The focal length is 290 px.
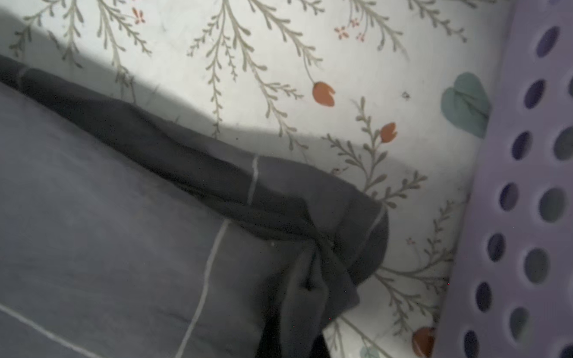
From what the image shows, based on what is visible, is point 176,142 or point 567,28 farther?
point 176,142

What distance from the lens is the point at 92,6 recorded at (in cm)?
10.5

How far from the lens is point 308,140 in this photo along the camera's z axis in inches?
4.14

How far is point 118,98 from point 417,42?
0.11m

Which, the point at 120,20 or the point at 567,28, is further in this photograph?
the point at 120,20

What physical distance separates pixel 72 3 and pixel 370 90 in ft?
0.36

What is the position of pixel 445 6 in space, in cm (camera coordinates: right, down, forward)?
(5.7, -5.8, 10.0)

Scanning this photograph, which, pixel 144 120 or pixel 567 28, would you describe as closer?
pixel 567 28

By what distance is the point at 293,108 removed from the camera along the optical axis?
10.5cm

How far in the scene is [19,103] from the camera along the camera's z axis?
10.2 centimetres

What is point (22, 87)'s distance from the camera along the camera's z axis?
0.342 feet

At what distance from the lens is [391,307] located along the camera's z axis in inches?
4.27

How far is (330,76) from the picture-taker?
0.339 ft

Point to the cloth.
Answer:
(51, 274)

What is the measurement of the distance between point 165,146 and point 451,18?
11.2cm

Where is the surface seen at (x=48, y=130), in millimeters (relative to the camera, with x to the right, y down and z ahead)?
(-84, -16, 106)

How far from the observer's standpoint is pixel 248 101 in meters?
0.10

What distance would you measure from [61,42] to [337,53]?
0.10 meters
